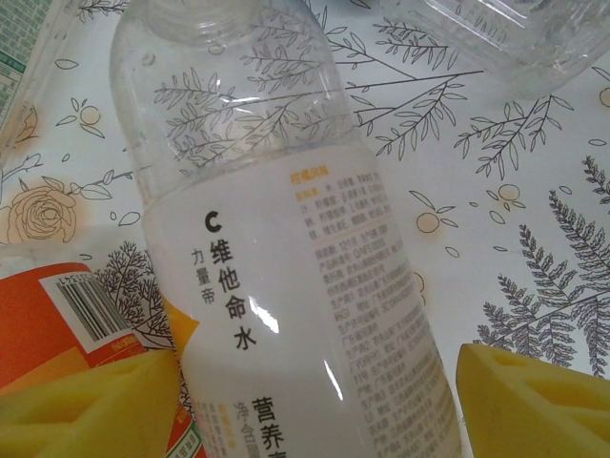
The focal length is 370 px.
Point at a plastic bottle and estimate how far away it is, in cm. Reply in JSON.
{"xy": [310, 358], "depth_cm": 7.2}
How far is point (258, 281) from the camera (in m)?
0.074
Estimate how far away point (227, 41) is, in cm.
14.6
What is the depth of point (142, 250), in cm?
14.1
